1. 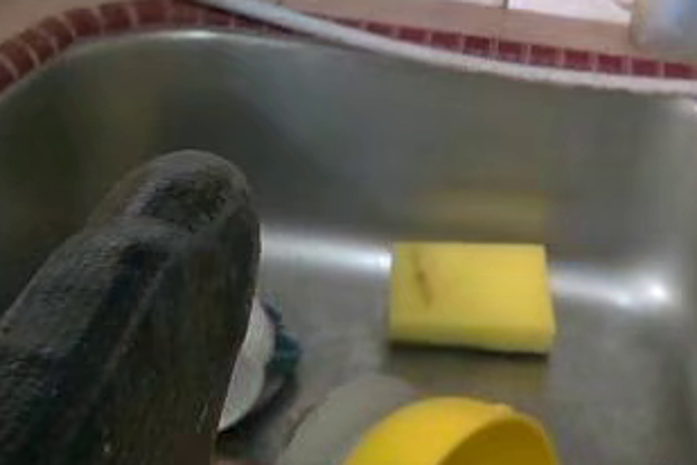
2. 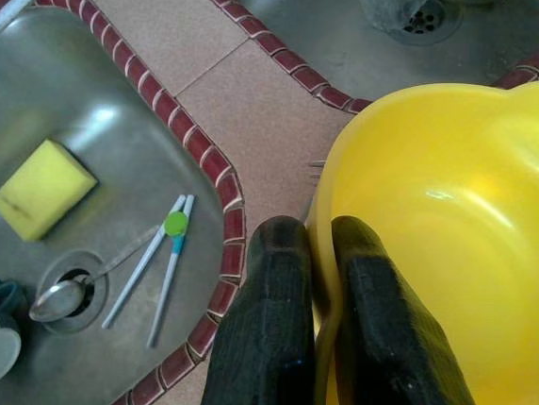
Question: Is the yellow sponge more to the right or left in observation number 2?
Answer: Left

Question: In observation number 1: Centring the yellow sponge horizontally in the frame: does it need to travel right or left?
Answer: Left

